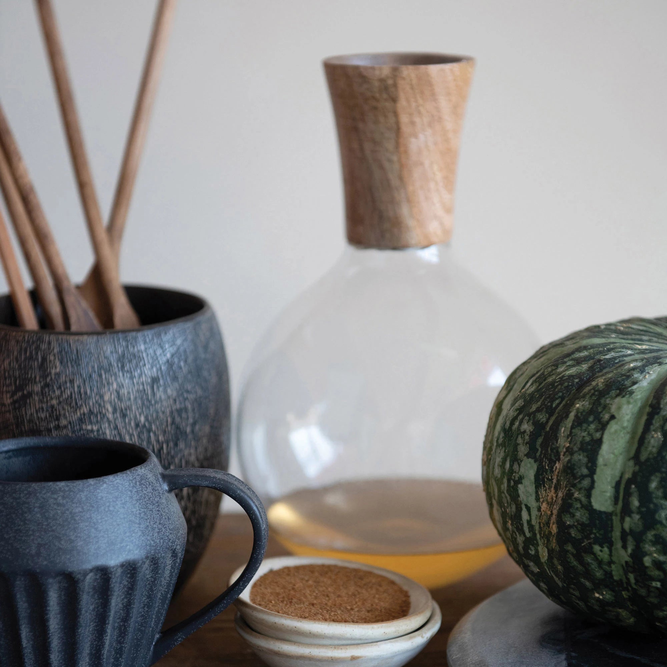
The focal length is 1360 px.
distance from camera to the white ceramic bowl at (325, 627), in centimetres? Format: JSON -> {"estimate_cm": 55.1}
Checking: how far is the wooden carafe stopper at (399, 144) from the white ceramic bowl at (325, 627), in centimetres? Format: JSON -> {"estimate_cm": 23.3}
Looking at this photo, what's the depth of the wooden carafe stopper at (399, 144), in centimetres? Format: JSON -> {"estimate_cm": 64.7}
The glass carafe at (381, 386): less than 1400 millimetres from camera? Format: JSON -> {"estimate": true}
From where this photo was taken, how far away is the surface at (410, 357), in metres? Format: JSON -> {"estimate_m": 0.683}
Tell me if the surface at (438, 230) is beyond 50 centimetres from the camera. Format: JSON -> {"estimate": true}
